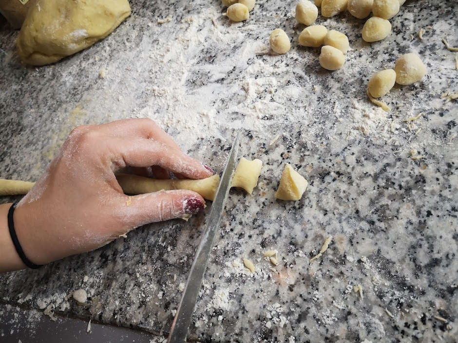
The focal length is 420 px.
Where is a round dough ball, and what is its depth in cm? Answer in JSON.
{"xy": [409, 69], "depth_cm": 36.6}
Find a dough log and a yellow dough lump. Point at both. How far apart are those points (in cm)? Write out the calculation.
Dough log: at (167, 185), depth ~ 36.6 cm
Yellow dough lump: at (291, 185), depth ~ 34.0 cm
Gap in the image plane ~ 10.4 cm
Depth gap = 36.6 - 34.0 = 2.6 cm
Straight-line distance = sqrt(gap in the image plane**2 + depth gap**2) = sqrt(10.4**2 + 2.6**2) = 10.7 cm
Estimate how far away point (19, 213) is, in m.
0.359
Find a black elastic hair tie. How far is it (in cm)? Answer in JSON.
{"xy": [17, 241], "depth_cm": 35.4}
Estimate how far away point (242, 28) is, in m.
0.468
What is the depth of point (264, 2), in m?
0.480
